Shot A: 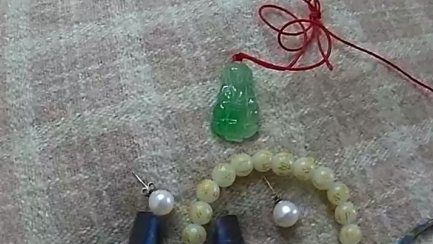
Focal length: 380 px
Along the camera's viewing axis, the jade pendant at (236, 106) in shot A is 13 centimeters out.
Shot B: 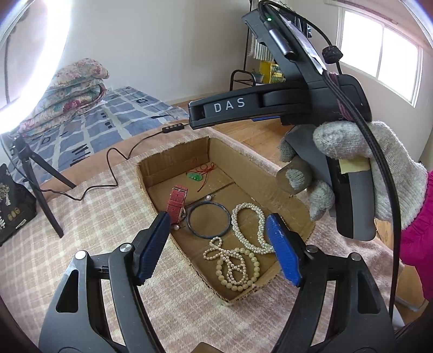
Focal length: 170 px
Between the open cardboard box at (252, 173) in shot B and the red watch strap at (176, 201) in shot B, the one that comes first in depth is the red watch strap.
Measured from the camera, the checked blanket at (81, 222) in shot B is 22 centimeters away.
